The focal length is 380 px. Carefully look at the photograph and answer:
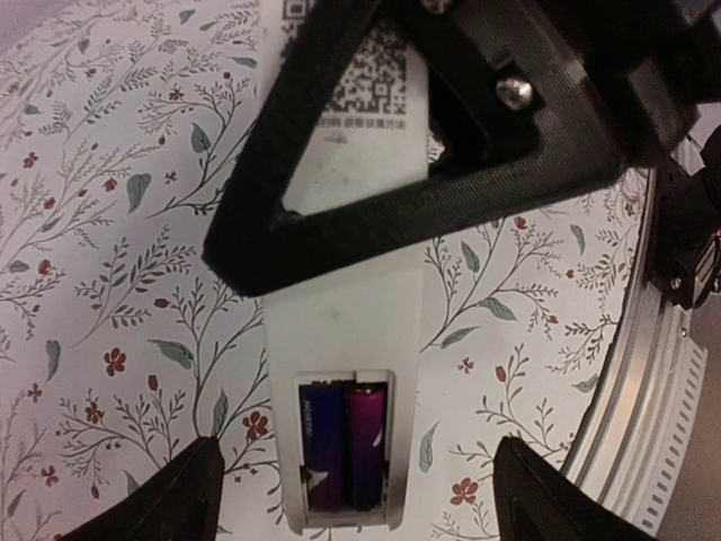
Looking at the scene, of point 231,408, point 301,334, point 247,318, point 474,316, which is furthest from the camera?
point 474,316

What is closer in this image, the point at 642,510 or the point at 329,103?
the point at 329,103

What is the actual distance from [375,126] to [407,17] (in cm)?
2.2

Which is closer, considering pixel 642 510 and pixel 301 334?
pixel 301 334

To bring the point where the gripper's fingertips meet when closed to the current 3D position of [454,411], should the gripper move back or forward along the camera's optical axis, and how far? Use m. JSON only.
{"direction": "forward", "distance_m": 0.127}

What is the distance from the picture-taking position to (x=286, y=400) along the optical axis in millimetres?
87

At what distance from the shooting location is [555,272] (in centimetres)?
26.8

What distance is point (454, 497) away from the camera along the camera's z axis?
0.20m

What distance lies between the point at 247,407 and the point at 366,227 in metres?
0.17

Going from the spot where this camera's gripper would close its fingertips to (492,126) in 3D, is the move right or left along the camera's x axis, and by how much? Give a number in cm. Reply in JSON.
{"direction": "right", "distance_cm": 2.4}

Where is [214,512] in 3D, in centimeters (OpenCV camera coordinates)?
(-3.8, 6.6, 8.4)

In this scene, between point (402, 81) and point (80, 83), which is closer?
point (402, 81)

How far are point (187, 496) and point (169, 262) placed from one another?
7.27 inches

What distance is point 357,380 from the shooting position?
0.289 feet

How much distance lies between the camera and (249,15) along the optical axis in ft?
1.08

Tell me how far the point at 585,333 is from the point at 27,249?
0.42 m

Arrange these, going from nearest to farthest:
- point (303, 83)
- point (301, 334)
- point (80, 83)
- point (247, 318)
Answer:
point (303, 83) → point (301, 334) → point (247, 318) → point (80, 83)

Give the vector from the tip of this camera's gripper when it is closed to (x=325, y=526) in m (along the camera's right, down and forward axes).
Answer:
(-0.010, 0.028, 0.006)

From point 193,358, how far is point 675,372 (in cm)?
38.3

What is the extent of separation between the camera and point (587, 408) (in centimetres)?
23.1

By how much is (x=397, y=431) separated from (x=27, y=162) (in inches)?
13.74

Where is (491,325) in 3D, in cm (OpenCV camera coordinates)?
(8.9, 4.0, 24.4)

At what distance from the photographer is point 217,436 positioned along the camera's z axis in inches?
7.64

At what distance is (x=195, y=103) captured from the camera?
0.28 meters

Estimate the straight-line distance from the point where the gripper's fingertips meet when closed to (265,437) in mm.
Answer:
127

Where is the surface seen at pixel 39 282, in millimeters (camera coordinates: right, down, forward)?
(-222, 12, 206)

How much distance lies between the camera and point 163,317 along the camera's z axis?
0.21 metres
